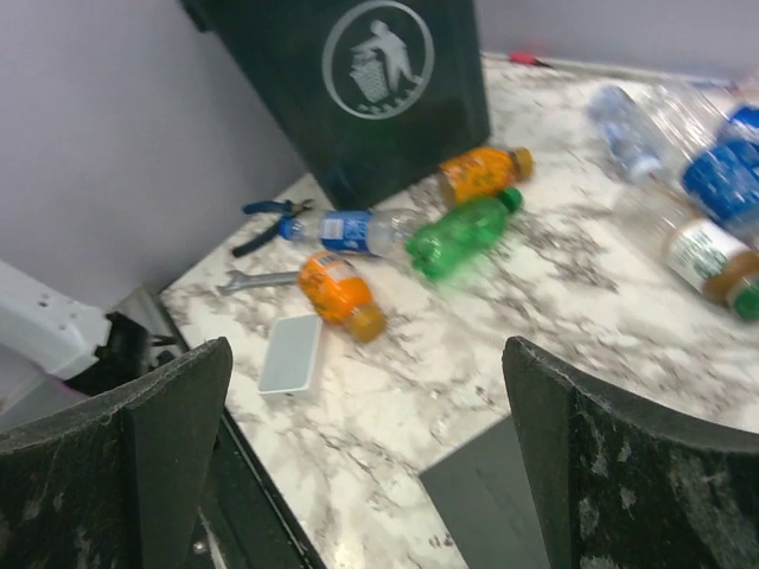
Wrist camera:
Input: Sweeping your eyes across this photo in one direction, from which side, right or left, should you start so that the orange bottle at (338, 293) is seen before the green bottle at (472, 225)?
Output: Left
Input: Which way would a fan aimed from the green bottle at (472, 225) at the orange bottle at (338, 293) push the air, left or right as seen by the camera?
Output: Left
